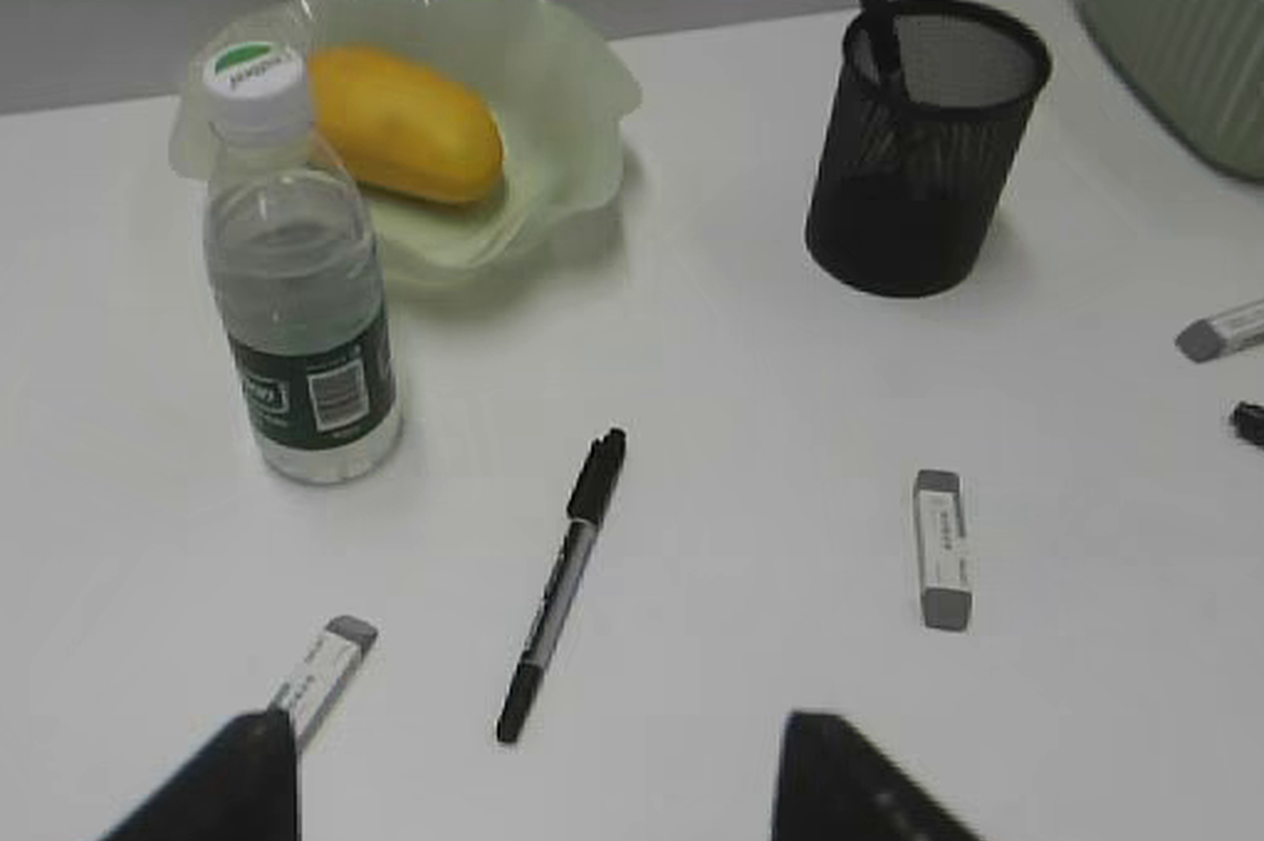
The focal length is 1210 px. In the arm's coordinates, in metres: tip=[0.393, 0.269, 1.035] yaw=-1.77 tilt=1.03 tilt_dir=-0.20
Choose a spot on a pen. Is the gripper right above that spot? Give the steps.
Pen: at (562, 582)
Where the gripper would land: below the picture
Gap right in the picture ≈ 0.018 m
Gap up in the picture ≈ 0.191 m
Picture right, in the arm's axes = (cos(yaw), sin(yaw)) = (cos(-1.77), sin(-1.77)) = (-0.198, -0.980)
Picture up, in the arm's axes = (-sin(yaw), cos(yaw)) = (0.980, -0.198)
Move = gap right · picture right + gap up · picture up = 0.018 · (-0.198, -0.980) + 0.191 · (0.980, -0.198) = (0.184, -0.055) m
Target = tip + move = (0.393, 0.269) + (0.184, -0.055) = (0.577, 0.214) m
Length of the move = √(0.184² + (-0.055)²) = 0.192 m
Lined up (within 0.02 m)? 0.192 ≥ 0.02, so no
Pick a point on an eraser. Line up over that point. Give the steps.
Eraser: at (322, 678)
Where the gripper would land: below the picture
Gap right in the picture ≈ -0.066 m
Gap up in the picture ≈ 0.150 m
Picture right, in the arm's axes = (cos(yaw), sin(yaw)) = (cos(-1.77), sin(-1.77)) = (-0.198, -0.980)
Picture up, in the arm's axes = (-sin(yaw), cos(yaw)) = (0.980, -0.198)
Move = gap right · picture right + gap up · picture up = -0.066 · (-0.198, -0.980) + 0.150 · (0.980, -0.198) = (0.160, 0.035) m
Target = tip + move = (0.393, 0.269) + (0.160, 0.035) = (0.553, 0.304) m
Length of the move = √(0.160² + 0.035²) = 0.164 m
Already lined up (within 0.02 m)? 0.164 ≥ 0.02, so no
